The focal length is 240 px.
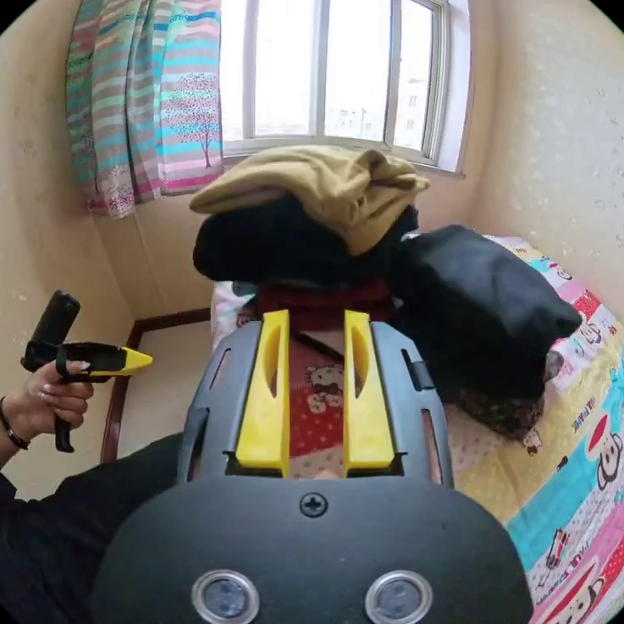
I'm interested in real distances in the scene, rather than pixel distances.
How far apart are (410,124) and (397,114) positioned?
125 mm

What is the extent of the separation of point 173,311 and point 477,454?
1.709 metres

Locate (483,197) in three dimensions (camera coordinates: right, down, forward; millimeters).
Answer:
(1255, -853, 1365)

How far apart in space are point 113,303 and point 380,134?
1958mm

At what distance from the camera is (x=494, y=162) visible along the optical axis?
118.0 centimetres

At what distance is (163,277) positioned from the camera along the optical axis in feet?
4.218

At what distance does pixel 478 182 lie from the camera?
52.50 inches

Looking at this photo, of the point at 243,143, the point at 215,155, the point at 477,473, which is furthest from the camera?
the point at 243,143

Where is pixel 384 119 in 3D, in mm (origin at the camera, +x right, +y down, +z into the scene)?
(452, -1205, 1165)

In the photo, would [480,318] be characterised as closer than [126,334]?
Yes

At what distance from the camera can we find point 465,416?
33.8 cm

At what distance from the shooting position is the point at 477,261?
31.3 centimetres

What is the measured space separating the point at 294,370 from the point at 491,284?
33.8 centimetres

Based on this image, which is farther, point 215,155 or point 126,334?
point 126,334

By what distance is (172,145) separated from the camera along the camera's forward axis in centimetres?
74.1

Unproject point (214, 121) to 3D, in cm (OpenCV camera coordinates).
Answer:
(-41.4, -81.5, 77.5)

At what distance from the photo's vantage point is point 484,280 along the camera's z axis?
27.7 centimetres

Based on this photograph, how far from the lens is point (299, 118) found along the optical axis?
1.070 meters

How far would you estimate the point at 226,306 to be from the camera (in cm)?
53.5

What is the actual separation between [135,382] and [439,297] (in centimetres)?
157.8

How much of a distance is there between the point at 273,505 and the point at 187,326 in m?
1.723

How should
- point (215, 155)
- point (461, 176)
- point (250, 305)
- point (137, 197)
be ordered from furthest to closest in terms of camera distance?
1. point (461, 176)
2. point (215, 155)
3. point (137, 197)
4. point (250, 305)

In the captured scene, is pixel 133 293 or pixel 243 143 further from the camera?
pixel 133 293
